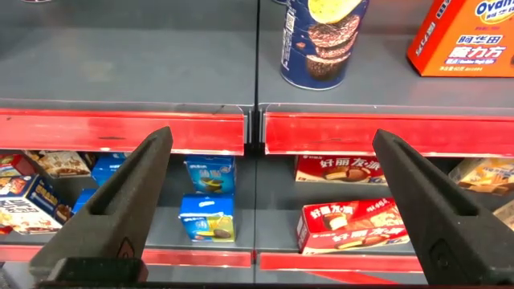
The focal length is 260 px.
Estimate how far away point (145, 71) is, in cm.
27.5
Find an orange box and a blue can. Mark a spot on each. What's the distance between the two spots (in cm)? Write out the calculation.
Orange box: at (463, 43), depth ≈ 24.0 cm
Blue can: at (324, 21), depth ≈ 20.6 cm
Difference across the image ≈ 13.7 cm
Depth difference = 24.0 - 20.6 = 3.4 cm
Straight-line distance = √(difference across the image² + depth difference²) = √(13.7² + 3.4²) = 14.1 cm
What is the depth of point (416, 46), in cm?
27.3
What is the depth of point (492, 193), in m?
0.592
